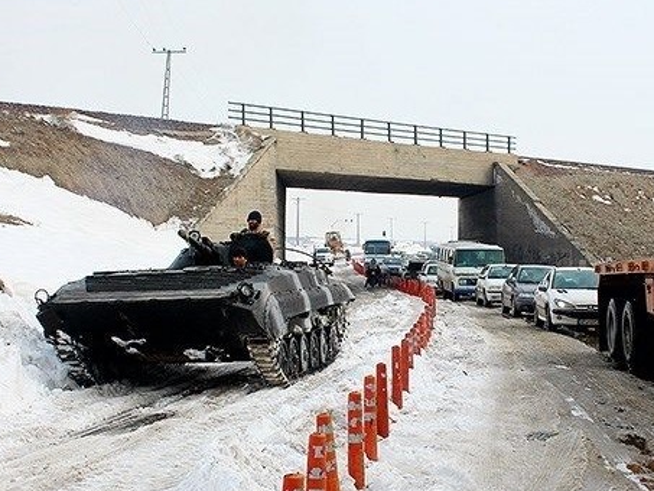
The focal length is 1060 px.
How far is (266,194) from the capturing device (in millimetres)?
42586

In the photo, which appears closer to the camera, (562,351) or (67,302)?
(67,302)

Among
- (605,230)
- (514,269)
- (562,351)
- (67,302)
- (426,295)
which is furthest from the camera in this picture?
(605,230)

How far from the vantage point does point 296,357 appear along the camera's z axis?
14.2 m

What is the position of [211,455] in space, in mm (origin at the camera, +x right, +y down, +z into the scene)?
(-824, 1508, 7744)

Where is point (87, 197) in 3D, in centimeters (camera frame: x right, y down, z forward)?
(-772, -158, 3489)

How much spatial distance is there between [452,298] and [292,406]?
95.2ft

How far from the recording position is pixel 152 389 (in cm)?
1361

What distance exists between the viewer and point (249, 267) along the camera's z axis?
13.2m

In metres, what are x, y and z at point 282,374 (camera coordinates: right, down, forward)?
(-0.54, 1.57, 12.98)

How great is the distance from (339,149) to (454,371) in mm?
31409

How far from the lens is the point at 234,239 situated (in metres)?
15.1

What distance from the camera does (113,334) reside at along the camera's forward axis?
41.9 feet

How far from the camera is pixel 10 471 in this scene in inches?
335

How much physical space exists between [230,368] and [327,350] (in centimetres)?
159

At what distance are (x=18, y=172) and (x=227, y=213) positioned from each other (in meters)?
8.36

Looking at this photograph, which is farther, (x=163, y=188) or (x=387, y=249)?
(x=387, y=249)

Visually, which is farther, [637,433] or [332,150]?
[332,150]

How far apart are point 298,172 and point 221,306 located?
3352cm

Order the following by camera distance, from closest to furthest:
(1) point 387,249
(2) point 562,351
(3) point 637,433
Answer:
(3) point 637,433
(2) point 562,351
(1) point 387,249

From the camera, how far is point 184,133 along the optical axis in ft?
151

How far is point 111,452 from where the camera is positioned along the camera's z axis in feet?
30.0

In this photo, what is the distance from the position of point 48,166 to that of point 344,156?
1444 centimetres
